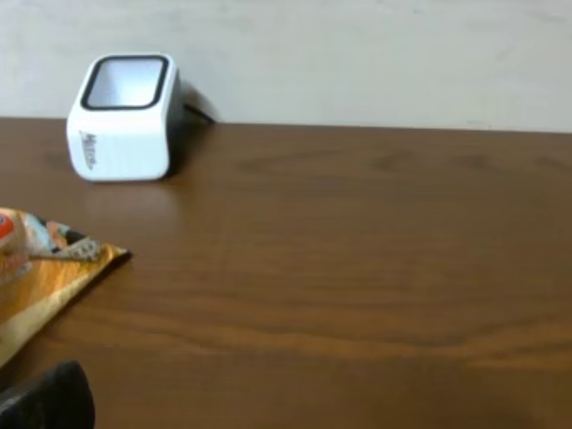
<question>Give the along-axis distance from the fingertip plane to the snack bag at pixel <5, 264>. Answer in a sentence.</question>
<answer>The snack bag at pixel <5, 264> is 191 millimeters ahead.</answer>
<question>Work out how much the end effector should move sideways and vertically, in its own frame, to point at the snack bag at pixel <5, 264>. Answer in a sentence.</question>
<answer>The sideways and vertical offset from the gripper's axis to the snack bag at pixel <5, 264> is 201 millimeters to the left and 87 millimeters down.</answer>
